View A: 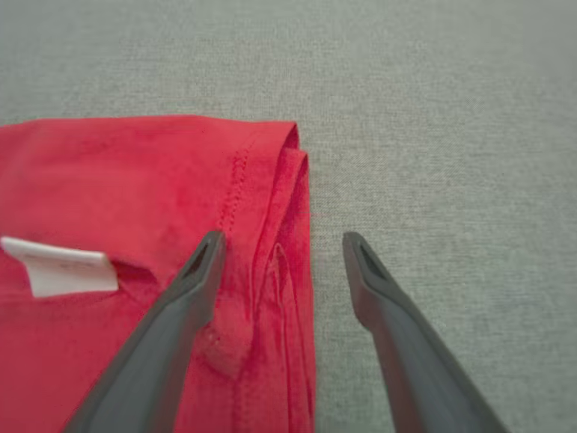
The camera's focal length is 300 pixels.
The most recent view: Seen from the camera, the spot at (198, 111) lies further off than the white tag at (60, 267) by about 2.2 inches.
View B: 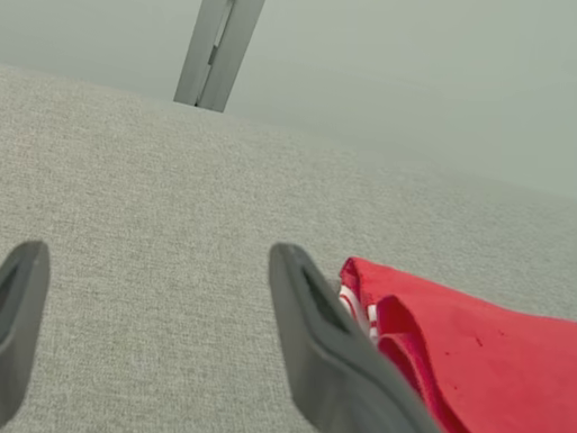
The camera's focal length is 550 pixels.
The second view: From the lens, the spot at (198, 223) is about 11.8 inches away.
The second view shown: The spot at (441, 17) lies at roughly 32.1 inches from the camera.
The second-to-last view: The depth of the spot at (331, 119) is 6.2 inches.
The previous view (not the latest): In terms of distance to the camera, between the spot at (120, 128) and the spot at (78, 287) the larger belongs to the spot at (120, 128).
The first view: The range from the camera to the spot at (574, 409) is 3.8 inches.
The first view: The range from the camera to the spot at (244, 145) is 4.8 inches.
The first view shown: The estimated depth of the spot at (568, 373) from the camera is 4.0 inches.
